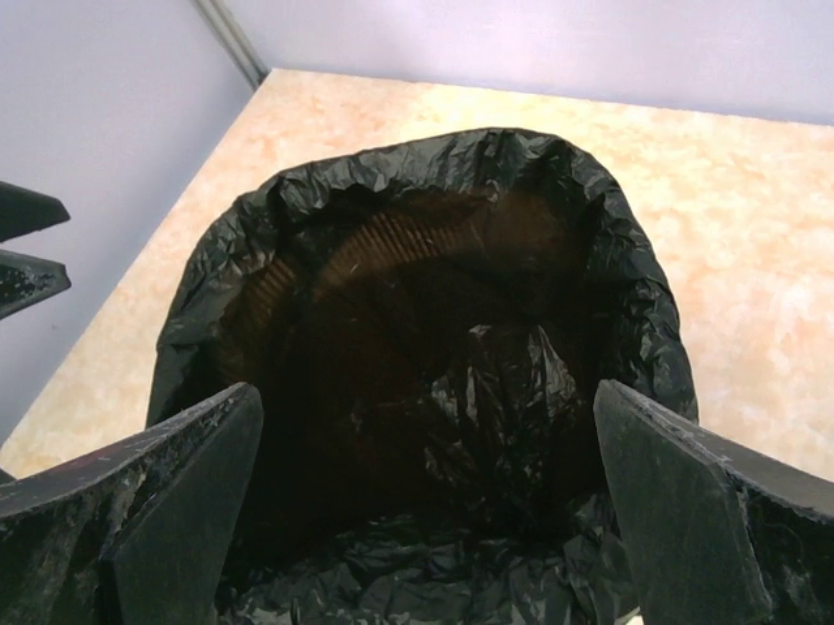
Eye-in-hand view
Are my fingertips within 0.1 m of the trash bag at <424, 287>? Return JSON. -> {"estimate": false}
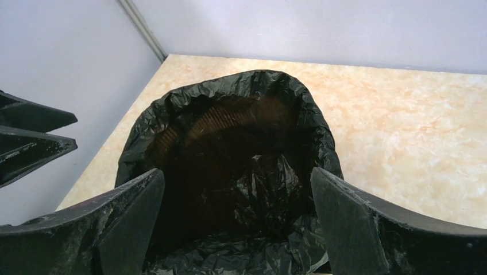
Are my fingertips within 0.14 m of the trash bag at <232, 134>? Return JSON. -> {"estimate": false}
